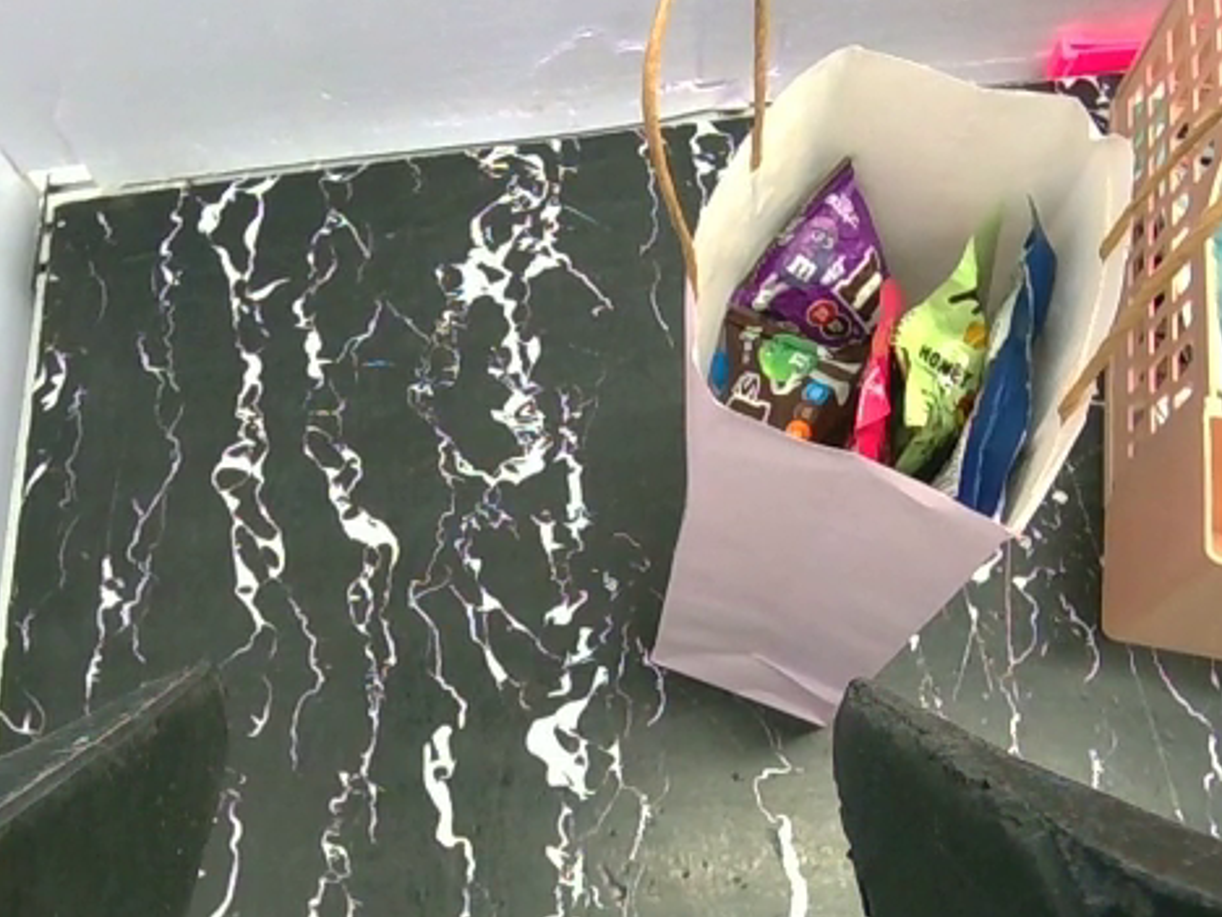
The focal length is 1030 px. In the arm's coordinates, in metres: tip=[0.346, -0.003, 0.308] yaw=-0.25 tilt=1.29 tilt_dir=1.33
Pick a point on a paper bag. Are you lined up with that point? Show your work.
Paper bag: pixel (813, 560)
Spot straight below the gripper: (568, 905)
Gap right in the image: about 0.078 m
Gap up in the image: about 0.086 m
Image right, in the arm's axes = (cos(yaw), sin(yaw)) = (cos(-0.25), sin(-0.25)) = (0.969, -0.247)
Image up, in the arm's axes = (-sin(yaw), cos(yaw)) = (0.247, 0.969)
Move = gap right * image right + gap up * image up = 0.078 * (0.969, -0.247) + 0.086 * (0.247, 0.969) = (0.097, 0.064) m
Goal = tip + move = (0.346, -0.003) + (0.097, 0.064) = (0.443, 0.061) m
Distance to move = sqrt(0.097^2 + 0.064^2) = 0.116 m
Lined up (within 0.02 m)? 0.116 >= 0.02, so no
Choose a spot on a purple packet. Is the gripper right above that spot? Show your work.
Purple packet: pixel (813, 280)
Spot straight below the gripper: (568, 905)
Gap right in the image: about 0.091 m
Gap up in the image: about 0.198 m
Image right, in the arm's axes = (cos(yaw), sin(yaw)) = (cos(-0.25), sin(-0.25)) = (0.969, -0.247)
Image up, in the arm's axes = (-sin(yaw), cos(yaw)) = (0.247, 0.969)
Move = gap right * image right + gap up * image up = 0.091 * (0.969, -0.247) + 0.198 * (0.247, 0.969) = (0.137, 0.169) m
Goal = tip + move = (0.346, -0.003) + (0.137, 0.169) = (0.483, 0.166) m
Distance to move = sqrt(0.137^2 + 0.169^2) = 0.218 m
Lined up (within 0.02 m)? 0.218 >= 0.02, so no
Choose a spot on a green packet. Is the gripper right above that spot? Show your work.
Green packet: pixel (941, 351)
Spot straight below the gripper: (568, 905)
Gap right in the image: about 0.129 m
Gap up in the image: about 0.164 m
Image right, in the arm's axes = (cos(yaw), sin(yaw)) = (cos(-0.25), sin(-0.25)) = (0.969, -0.247)
Image up, in the arm's axes = (-sin(yaw), cos(yaw)) = (0.247, 0.969)
Move = gap right * image right + gap up * image up = 0.129 * (0.969, -0.247) + 0.164 * (0.247, 0.969) = (0.166, 0.127) m
Goal = tip + move = (0.346, -0.003) + (0.166, 0.127) = (0.512, 0.124) m
Distance to move = sqrt(0.166^2 + 0.127^2) = 0.209 m
Lined up (within 0.02 m)? 0.209 >= 0.02, so no
